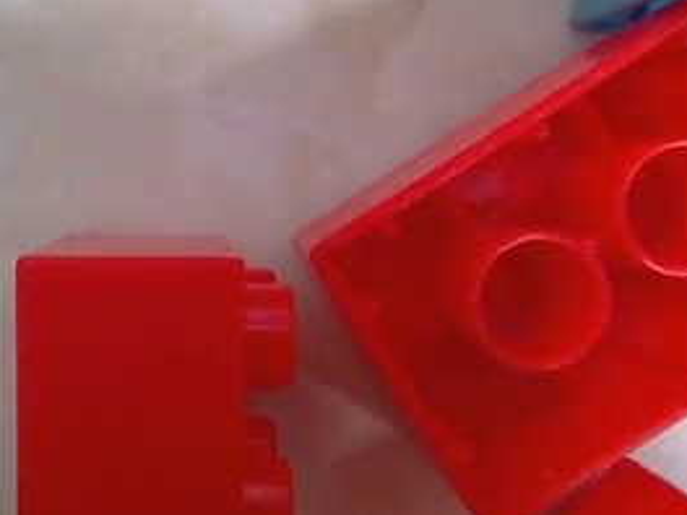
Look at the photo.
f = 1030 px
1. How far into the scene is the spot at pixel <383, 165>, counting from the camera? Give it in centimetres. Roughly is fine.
approximately 12 centimeters
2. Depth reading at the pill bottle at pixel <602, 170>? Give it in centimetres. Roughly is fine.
not found
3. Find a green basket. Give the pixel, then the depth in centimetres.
not found
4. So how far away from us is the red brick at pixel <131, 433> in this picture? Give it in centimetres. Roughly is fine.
approximately 8 centimeters
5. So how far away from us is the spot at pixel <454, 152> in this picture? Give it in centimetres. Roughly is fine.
approximately 10 centimeters
